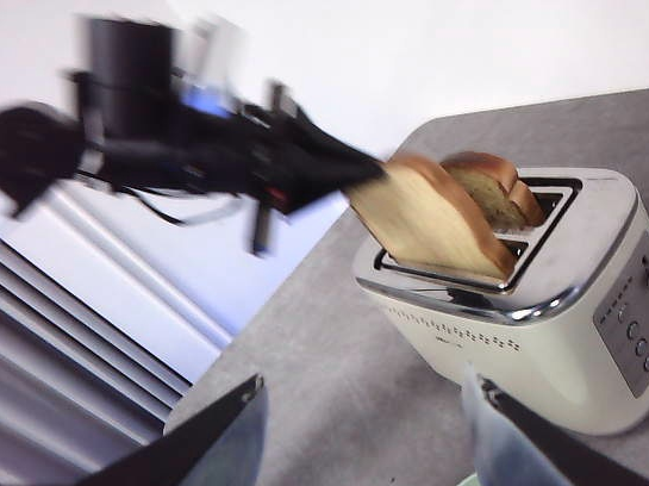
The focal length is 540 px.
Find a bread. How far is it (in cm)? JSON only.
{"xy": [506, 201], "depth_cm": 43.9}
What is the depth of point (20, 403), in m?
1.388
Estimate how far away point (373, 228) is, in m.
0.466
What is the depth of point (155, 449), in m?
0.090
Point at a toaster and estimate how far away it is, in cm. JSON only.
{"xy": [580, 334], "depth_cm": 37.2}
